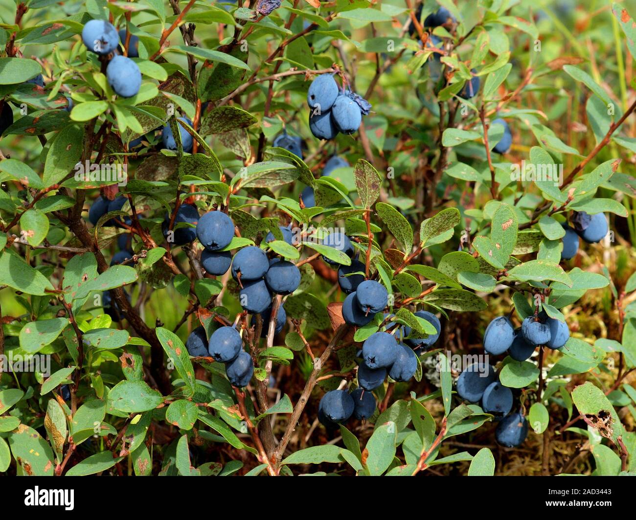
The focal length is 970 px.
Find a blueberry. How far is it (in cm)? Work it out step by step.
Location: (182, 232)
Opposite edges: (172, 244), (192, 204)
Apparent size = sqrt((192 - 172)**2 + (244 - 204)**2) = 45 px
Real size ~ 1.2 cm
Depth = focal length * real size / apparent size = 970 * 1.2 / 45 = 25.9 cm
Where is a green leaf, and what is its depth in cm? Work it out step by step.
Location: (177, 356)
Opposite edges: (162, 327), (194, 392)
Apparent size = sqrt((194 - 162)**2 + (392 - 327)**2) = 72 px
Real size ~ 1.7 cm
Depth = focal length * real size / apparent size = 970 * 1.7 / 72 = 22.9 cm
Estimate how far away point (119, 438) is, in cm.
24.3
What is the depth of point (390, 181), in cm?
33.2
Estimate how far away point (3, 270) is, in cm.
22.7
